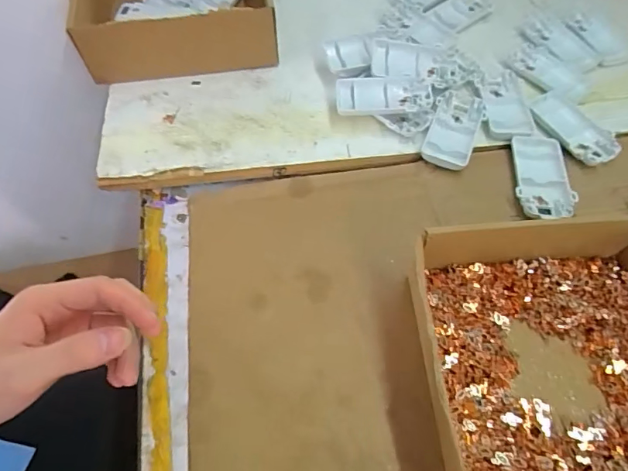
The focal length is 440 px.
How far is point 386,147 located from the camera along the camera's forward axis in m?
0.44

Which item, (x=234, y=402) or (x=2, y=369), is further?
(x=234, y=402)

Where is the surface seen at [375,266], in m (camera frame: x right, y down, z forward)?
(0.054, 0.027, 0.381)

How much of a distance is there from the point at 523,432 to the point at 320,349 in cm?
15.3

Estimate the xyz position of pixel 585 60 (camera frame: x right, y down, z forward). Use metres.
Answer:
(0.311, -0.201, 0.495)

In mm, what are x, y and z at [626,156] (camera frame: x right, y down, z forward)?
(308, -78, 424)

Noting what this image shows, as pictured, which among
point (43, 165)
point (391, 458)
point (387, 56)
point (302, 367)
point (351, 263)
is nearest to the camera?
point (391, 458)

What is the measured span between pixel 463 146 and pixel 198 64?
29.9 cm

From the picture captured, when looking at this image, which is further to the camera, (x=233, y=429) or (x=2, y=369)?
(x=233, y=429)

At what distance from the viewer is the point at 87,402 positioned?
50.0cm

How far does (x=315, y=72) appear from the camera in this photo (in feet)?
1.61

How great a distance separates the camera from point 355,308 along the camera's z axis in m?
0.36

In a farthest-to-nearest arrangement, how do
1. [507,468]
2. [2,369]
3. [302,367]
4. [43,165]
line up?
1. [43,165]
2. [302,367]
3. [507,468]
4. [2,369]

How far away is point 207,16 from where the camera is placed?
17.35 inches

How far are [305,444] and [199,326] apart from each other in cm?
12.8

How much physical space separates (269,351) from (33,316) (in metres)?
0.16

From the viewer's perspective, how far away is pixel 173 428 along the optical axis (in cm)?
32.5

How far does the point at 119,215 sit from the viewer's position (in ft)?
2.50

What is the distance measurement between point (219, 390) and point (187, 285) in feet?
0.34

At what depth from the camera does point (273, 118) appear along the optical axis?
0.46 metres

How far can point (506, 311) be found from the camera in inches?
13.47

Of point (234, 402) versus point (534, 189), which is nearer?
point (234, 402)

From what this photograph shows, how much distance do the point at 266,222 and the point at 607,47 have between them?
0.45 meters
